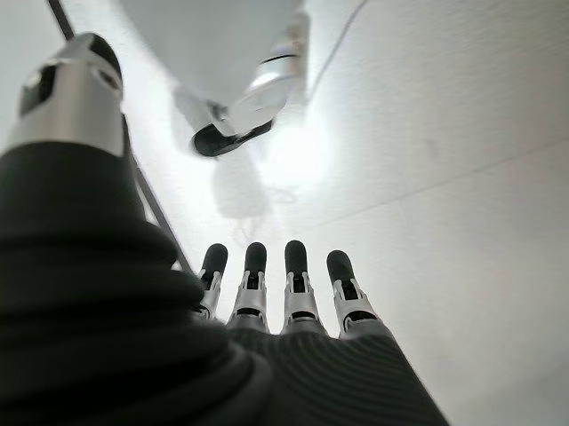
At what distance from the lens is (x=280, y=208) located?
2.276 ft

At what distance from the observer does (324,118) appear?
65.2 centimetres

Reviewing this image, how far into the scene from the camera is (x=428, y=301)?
77.9 cm

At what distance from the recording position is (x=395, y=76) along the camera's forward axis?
645mm

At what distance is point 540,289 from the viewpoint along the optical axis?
0.805m

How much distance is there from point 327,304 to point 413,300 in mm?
239

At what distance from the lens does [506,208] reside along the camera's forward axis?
28.98 inches

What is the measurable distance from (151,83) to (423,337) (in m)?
0.935

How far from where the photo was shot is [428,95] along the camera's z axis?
65.9 cm

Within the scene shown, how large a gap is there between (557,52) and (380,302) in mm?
727

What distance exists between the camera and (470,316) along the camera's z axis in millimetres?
797

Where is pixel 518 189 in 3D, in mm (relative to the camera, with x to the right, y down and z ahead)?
(639, -18, 726)

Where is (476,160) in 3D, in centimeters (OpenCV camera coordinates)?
(51.6, -9.0, 70.1)

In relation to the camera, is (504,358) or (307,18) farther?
(504,358)

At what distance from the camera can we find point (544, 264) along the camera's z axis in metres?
0.785

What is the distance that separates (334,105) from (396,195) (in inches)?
10.92

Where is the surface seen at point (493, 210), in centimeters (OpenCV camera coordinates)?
(58.5, 3.6, 73.6)

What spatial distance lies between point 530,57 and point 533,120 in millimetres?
145

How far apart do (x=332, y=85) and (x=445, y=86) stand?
10.28 inches
